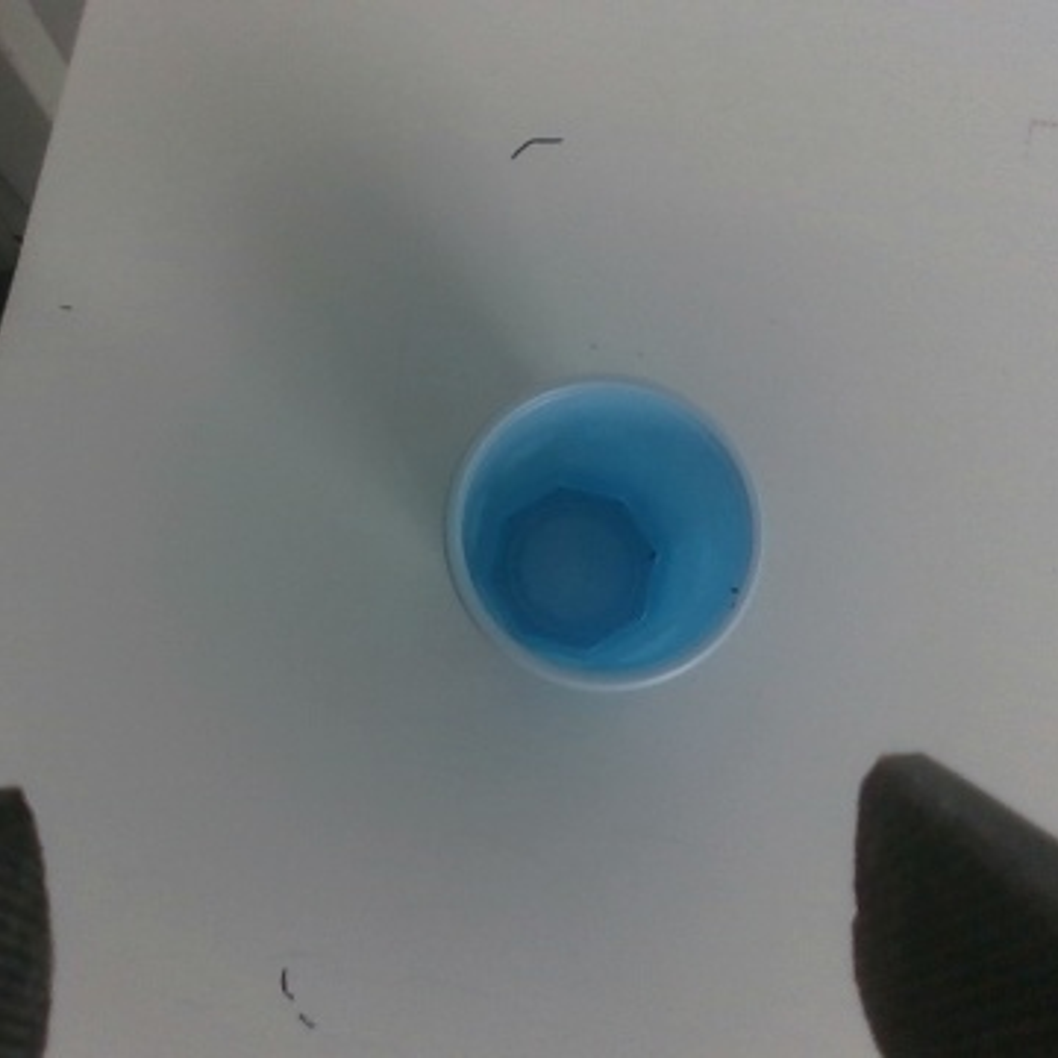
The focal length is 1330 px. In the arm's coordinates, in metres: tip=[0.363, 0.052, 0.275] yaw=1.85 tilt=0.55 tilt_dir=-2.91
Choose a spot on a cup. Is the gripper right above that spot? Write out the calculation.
Cup: pixel (609, 530)
Spot straight below the gripper: (418, 812)
Error right in the picture ≈ 0.057 m
Error up in the picture ≈ 0.077 m
Picture right, in the arm's axes = (cos(yaw), sin(yaw)) = (cos(1.85), sin(1.85)) = (-0.276, 0.961)
Picture up, in the arm's axes = (-sin(yaw), cos(yaw)) = (-0.961, -0.276)
Move = error right × picture right + error up × picture up = 0.057 × (-0.276, 0.961) + 0.077 × (-0.961, -0.276) = (-0.090, 0.034) m
New position = tip + move = (0.363, 0.052) + (-0.090, 0.034) = (0.273, 0.086) m
Length of the move = √((-0.090)² + 0.034²) = 0.096 m
Lined up (within 0.02 m)? 0.096 ≥ 0.02, so no
